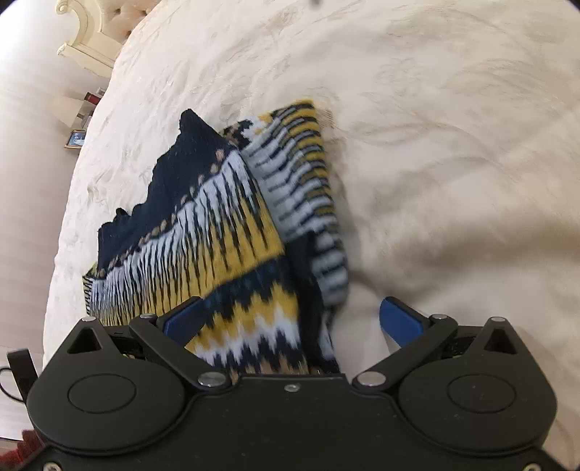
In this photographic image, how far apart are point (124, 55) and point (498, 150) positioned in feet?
4.85

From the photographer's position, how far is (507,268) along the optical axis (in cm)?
9.7

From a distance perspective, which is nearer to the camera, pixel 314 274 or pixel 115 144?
pixel 314 274

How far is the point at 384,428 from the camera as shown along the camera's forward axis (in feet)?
0.14

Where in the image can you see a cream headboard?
(91, 40)

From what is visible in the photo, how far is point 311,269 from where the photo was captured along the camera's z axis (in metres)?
0.15

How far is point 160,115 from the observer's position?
0.36 metres

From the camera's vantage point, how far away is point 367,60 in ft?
0.52

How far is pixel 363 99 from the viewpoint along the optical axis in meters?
0.15

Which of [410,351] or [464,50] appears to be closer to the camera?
[410,351]

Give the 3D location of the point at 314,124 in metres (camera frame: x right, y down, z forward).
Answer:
(0.013, -0.080, 0.166)

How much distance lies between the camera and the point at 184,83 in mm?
347

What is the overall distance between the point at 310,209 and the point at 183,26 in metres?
0.75

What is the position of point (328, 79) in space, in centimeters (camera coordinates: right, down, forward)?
(2.5, -12.4, 17.5)

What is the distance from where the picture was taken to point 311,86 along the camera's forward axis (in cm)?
18.4

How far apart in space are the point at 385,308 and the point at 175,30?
88.1cm

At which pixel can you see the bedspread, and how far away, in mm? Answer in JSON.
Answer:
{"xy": [453, 163], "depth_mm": 115}

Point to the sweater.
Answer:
(218, 239)

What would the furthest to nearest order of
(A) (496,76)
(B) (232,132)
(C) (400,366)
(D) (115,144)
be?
(D) (115,144) > (B) (232,132) > (A) (496,76) > (C) (400,366)

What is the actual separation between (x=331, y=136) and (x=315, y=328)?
11.8 centimetres
